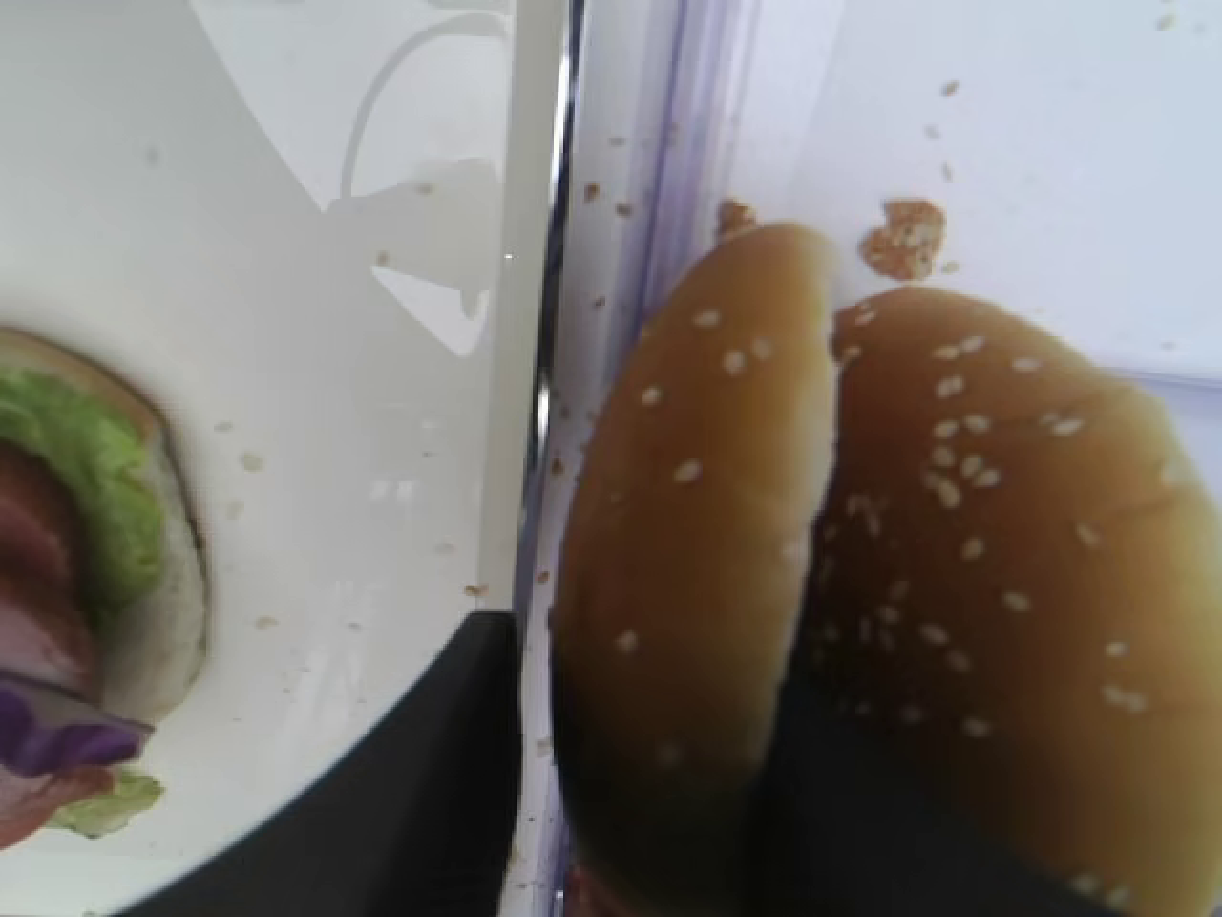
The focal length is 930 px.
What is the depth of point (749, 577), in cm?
7.9
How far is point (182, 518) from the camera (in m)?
0.174
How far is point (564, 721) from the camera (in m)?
0.091
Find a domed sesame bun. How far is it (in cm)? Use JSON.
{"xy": [1016, 581], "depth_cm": 9.5}
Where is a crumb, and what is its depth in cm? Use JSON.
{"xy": [902, 249], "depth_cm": 16.4}
